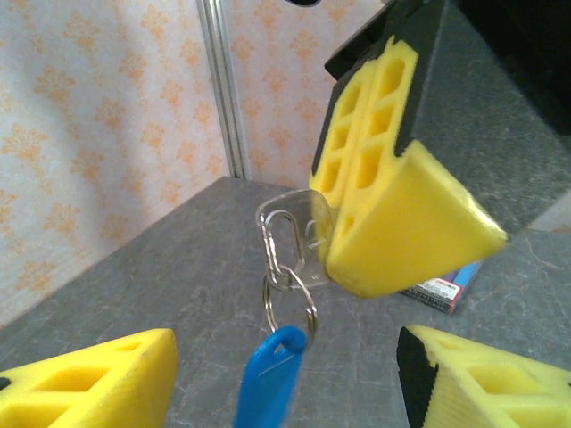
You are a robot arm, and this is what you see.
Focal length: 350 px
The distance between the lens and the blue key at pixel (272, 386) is 100 millimetres.
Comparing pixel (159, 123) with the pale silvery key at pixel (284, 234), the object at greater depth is pixel (159, 123).
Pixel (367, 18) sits 593 millimetres from the camera.
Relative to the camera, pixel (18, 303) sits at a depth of 514 millimetres.
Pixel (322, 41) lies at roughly 648 millimetres from the camera.
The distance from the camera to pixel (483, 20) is 84 millimetres.
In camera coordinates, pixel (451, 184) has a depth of 74 millimetres.
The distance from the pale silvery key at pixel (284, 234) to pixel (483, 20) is 71 millimetres.
